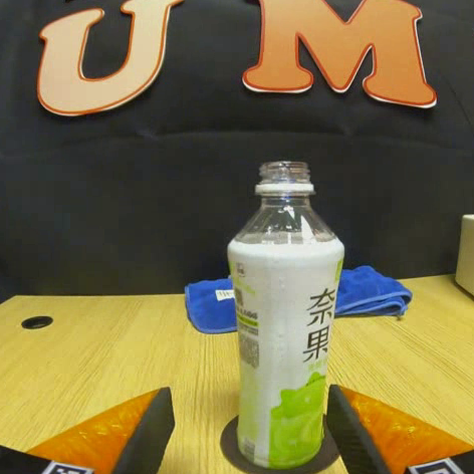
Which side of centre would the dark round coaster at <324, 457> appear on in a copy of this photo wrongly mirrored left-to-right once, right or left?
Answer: left
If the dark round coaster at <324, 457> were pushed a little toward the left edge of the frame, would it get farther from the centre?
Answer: no
